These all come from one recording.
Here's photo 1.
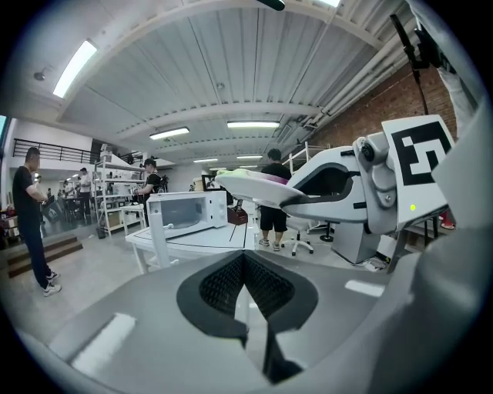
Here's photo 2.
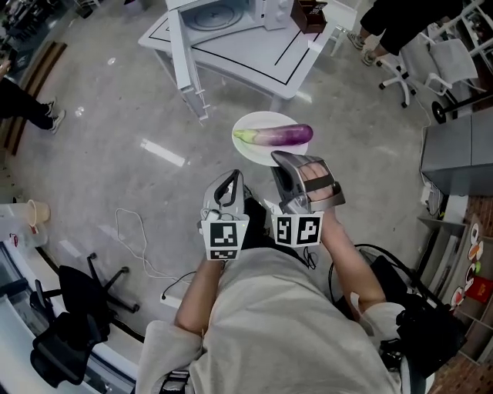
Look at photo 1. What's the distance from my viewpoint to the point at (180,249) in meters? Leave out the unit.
0.5
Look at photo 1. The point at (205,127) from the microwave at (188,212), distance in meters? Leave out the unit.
2.9
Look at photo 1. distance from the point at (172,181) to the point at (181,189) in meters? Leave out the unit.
0.5
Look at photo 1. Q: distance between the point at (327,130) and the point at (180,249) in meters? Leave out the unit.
3.4
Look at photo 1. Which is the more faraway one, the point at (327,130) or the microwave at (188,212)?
point at (327,130)
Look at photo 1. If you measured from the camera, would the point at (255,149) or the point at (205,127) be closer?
point at (205,127)
